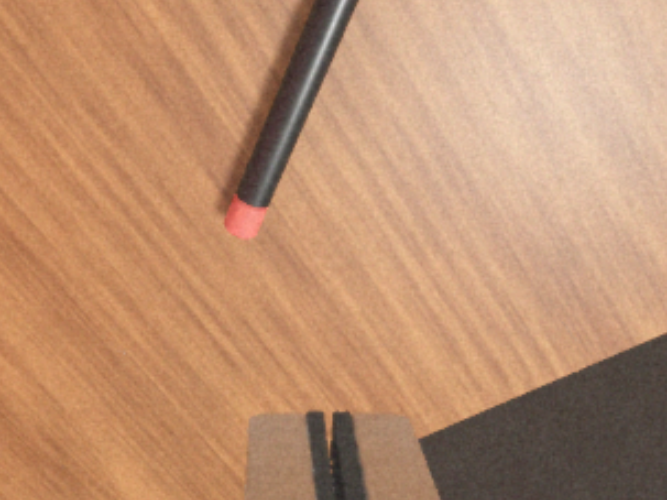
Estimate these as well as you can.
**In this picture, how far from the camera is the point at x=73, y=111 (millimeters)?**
220 millimeters

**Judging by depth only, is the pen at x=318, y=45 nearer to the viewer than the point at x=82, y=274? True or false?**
true

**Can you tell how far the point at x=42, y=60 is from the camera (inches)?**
8.4 inches

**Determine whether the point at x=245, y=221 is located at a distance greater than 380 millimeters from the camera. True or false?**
false

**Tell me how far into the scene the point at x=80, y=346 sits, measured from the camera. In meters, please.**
0.263 meters

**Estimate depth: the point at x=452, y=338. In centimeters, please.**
26.9 centimeters

